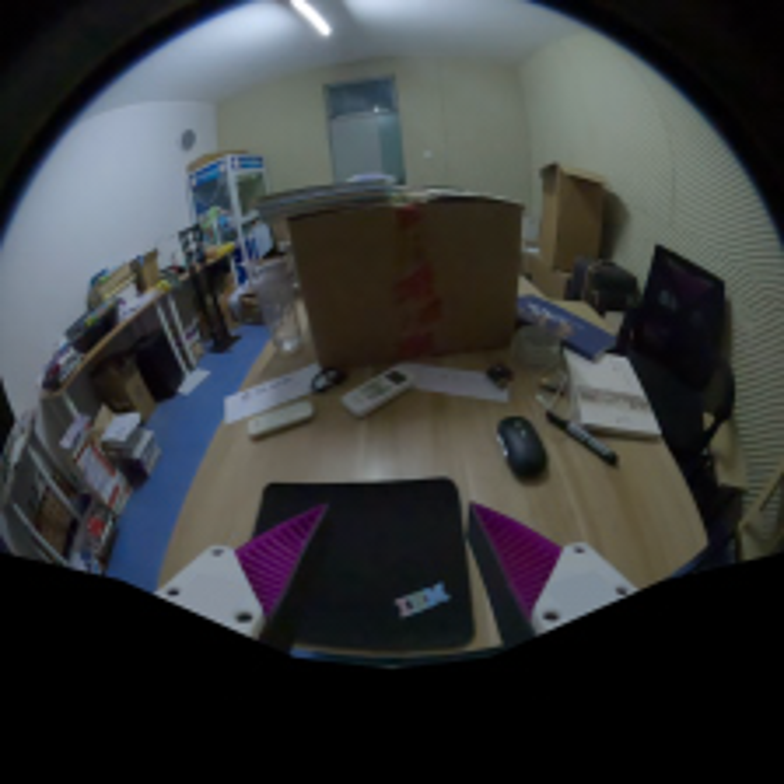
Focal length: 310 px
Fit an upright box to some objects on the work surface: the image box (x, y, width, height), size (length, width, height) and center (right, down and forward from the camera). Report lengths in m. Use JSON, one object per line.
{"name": "black computer mouse", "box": [497, 416, 49, 64], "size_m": [0.092, 0.050, 0.035], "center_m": [0.174, 0.077, 0.389]}
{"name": "black marker pen", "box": [546, 410, 74, 56], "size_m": [0.140, 0.023, 0.016], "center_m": [0.290, 0.070, 0.398]}

